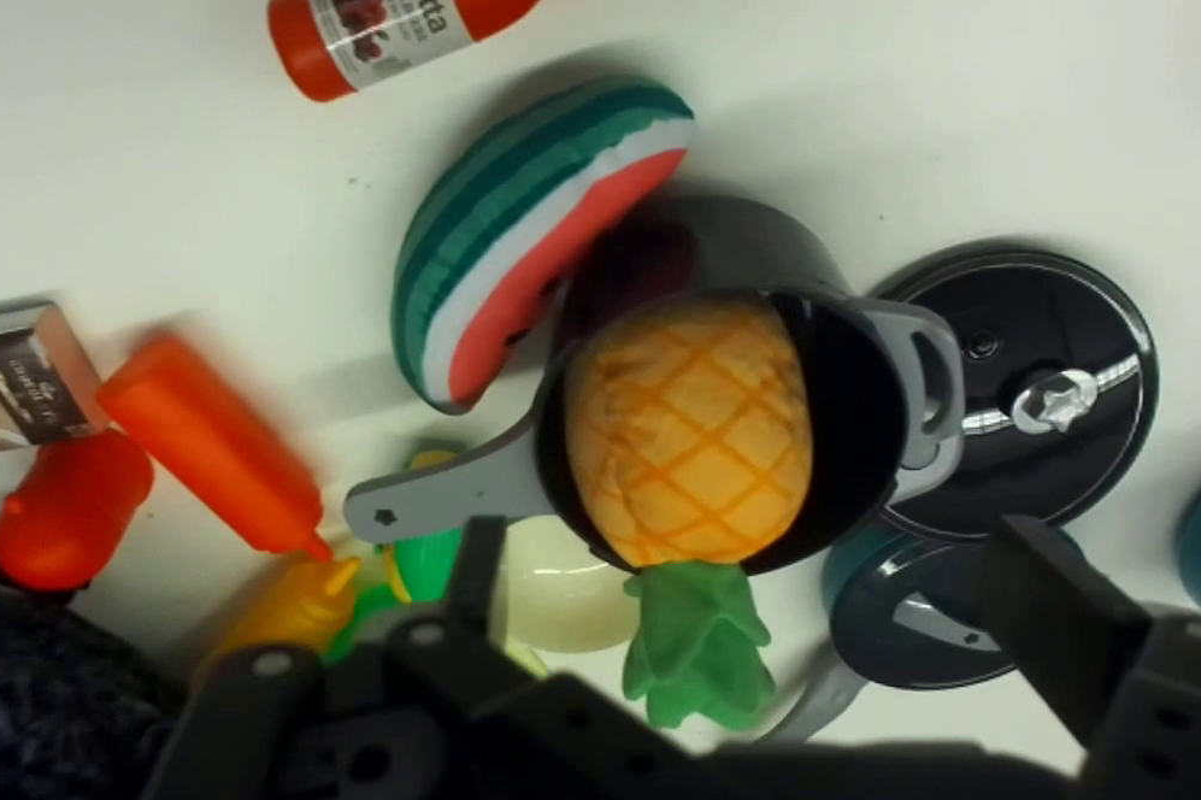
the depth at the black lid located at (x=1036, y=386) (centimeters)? Roughly 32.1 cm
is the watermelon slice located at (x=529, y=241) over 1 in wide Yes
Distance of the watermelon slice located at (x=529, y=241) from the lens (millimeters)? Roughly 267 mm
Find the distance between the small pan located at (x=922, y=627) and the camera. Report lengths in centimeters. Roughly 40.2 cm
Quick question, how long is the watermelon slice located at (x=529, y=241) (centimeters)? Roughly 11.9 cm
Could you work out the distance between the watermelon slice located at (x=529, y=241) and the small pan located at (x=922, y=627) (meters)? Roughly 0.263 m
